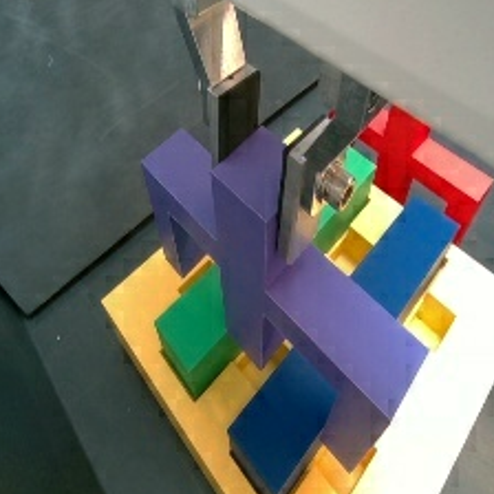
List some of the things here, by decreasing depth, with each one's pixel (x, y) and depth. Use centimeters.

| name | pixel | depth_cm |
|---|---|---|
| green block | [331, 226] | 26.8 |
| blue block | [420, 237] | 24.7 |
| green block | [197, 342] | 21.4 |

